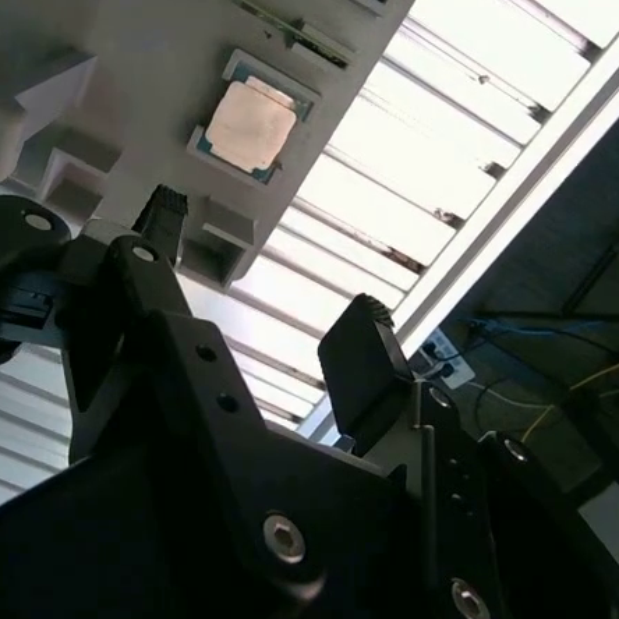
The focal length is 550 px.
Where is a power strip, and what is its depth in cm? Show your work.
Position in the image: (441, 346)
Endpoints: (429, 371), (459, 350)
Apparent size = sqrt((459 - 429)^2 + (371 - 350)^2) = 37 px
Real size: about 8.8 cm
Depth = focal length * real size / apparent size = 550 * 8.8 / 37 = 130.8 cm
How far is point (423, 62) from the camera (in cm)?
31.5
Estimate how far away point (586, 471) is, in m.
1.563
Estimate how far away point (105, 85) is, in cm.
32.0
